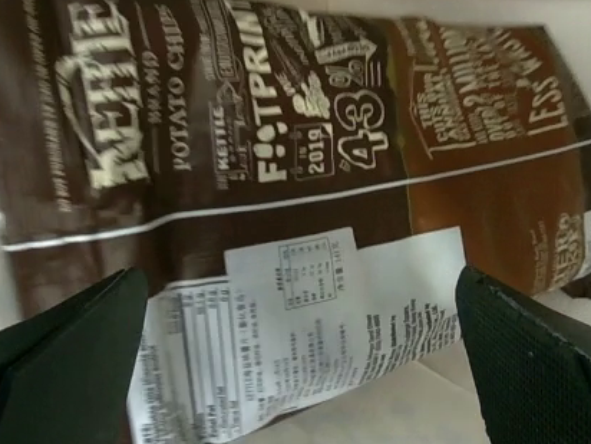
> Is the dark brown packet @ (264, 124) located on the left relative to the gripper in this image?
a) Yes
b) No
a
> Report the depth value at the dark brown packet @ (264, 124).
a) 3.8 inches
b) 7.4 inches
b
